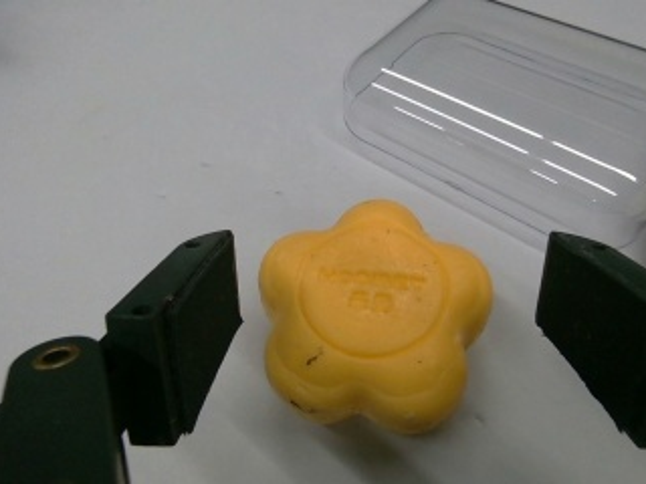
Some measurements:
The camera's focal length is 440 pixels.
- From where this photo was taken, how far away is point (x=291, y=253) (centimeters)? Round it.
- Approx. 12 cm
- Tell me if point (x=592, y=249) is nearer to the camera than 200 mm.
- Yes
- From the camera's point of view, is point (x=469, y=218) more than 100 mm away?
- Yes
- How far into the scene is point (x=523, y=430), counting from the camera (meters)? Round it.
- Approx. 0.12 m
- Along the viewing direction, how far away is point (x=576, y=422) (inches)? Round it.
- Approx. 5 in
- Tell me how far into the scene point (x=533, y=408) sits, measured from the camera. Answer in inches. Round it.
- Approx. 5 in
